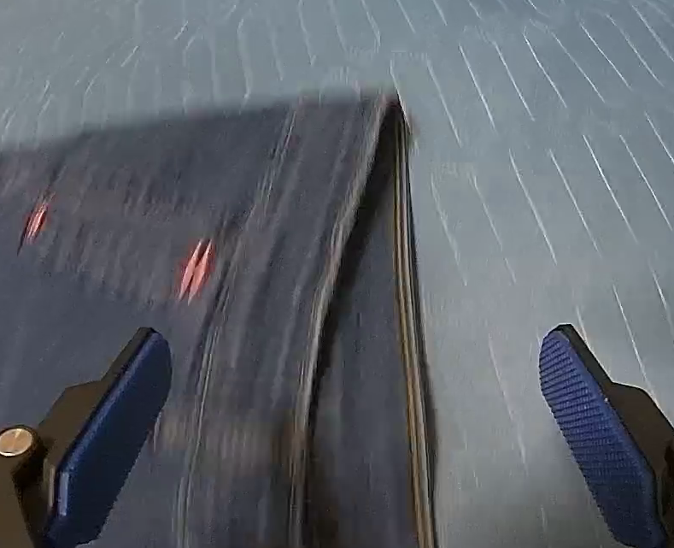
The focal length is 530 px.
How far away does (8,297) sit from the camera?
16.9 cm

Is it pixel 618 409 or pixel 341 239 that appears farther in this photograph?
pixel 341 239

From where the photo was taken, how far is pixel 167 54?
0.197 meters

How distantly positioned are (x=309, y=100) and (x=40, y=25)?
0.178 m

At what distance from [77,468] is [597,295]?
0.128 metres

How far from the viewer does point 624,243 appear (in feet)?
0.441

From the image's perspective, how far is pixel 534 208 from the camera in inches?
5.65

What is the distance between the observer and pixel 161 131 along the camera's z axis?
182 millimetres

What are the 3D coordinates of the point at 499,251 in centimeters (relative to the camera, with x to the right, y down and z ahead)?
(4.5, -0.6, 14.2)

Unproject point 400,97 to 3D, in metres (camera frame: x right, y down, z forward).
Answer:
(0.021, -0.057, 0.165)

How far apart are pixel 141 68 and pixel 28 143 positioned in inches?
2.40

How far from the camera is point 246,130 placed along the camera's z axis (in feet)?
0.567

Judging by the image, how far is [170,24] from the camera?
20.3 centimetres

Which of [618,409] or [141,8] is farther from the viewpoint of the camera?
[141,8]

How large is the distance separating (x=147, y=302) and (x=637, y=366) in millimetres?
141

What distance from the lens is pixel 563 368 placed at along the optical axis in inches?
4.19

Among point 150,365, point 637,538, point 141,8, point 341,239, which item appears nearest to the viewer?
point 637,538

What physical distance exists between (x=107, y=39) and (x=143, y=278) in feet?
0.415

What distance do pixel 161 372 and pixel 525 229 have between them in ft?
0.334

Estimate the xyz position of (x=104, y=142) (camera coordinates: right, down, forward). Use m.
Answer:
(-0.090, -0.048, 0.186)

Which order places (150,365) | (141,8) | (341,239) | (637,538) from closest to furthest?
1. (637,538)
2. (150,365)
3. (341,239)
4. (141,8)

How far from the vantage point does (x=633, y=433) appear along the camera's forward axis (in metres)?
0.079

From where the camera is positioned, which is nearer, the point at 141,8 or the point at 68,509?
the point at 68,509
